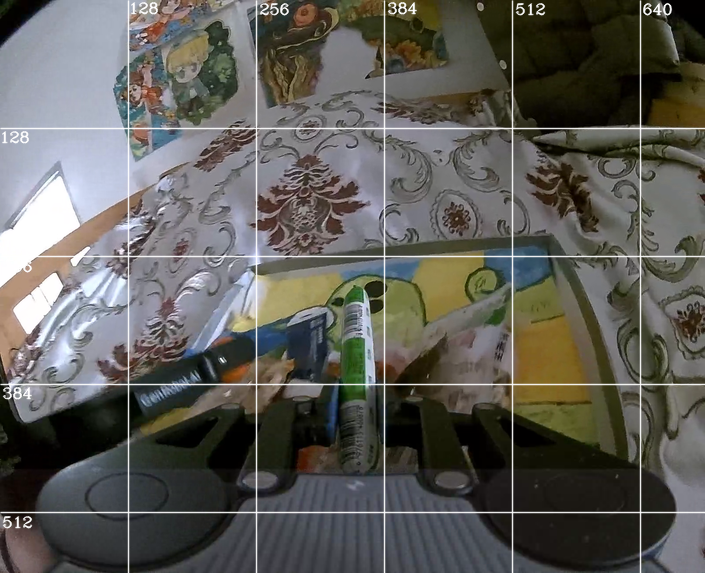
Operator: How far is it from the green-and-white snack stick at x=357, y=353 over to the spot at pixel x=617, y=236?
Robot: 328 millimeters
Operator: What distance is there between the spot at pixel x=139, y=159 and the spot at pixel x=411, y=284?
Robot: 1123 millimeters
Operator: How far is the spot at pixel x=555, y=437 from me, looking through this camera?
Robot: 65 millimeters
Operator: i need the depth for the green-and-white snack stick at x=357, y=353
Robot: 130 millimeters
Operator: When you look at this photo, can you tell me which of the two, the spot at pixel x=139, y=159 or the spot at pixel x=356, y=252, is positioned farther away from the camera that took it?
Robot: the spot at pixel x=139, y=159
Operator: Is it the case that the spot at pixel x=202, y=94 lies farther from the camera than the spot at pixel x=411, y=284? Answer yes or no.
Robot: yes
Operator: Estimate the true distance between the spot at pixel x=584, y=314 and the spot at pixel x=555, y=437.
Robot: 187 millimeters
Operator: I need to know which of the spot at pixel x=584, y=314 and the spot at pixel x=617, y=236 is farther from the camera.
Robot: the spot at pixel x=617, y=236
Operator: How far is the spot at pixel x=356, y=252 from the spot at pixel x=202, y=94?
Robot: 867 millimeters
